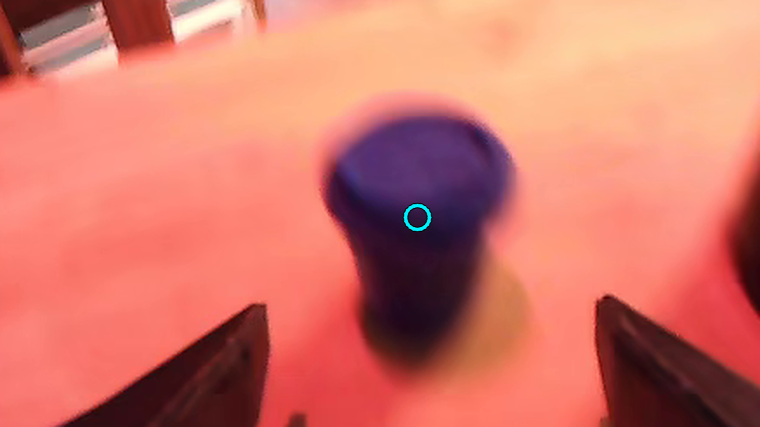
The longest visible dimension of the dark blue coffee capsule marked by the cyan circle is 0.04 m.
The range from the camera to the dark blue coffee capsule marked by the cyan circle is 0.13 m.
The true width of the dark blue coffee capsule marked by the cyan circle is 0.03 m.
